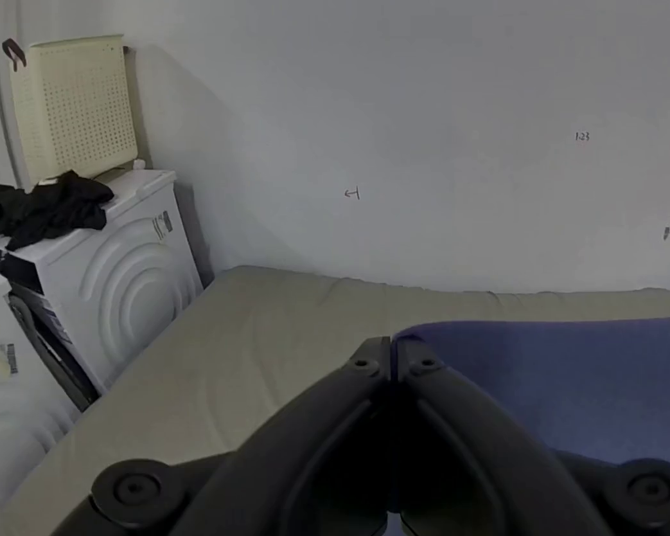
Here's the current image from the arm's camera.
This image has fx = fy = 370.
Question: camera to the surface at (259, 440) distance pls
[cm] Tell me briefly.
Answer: About 7.1cm from the camera.

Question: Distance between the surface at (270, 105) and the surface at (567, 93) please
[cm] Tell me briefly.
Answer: Roughly 83.0cm in a straight line.

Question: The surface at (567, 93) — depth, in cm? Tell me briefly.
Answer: Roughly 69.7cm from the viewpoint.

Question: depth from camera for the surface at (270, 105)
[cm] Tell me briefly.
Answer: Close to 99.3cm.

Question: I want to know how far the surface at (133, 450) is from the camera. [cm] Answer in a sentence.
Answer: The camera is 67.7cm from the surface at (133, 450).

